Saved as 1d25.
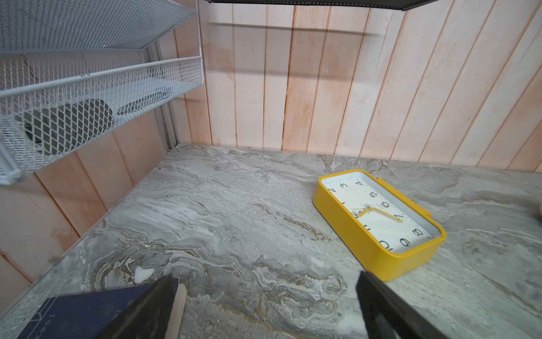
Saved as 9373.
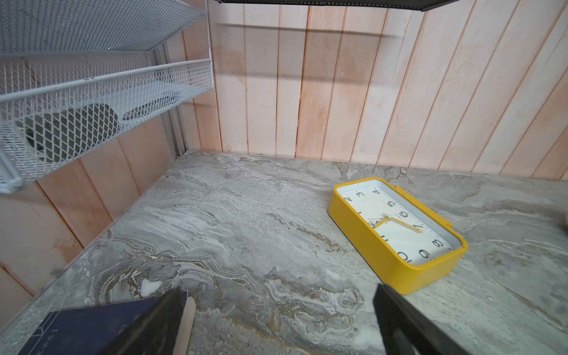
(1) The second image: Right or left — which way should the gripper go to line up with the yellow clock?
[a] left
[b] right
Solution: b
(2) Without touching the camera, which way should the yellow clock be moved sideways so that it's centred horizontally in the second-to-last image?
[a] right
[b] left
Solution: b
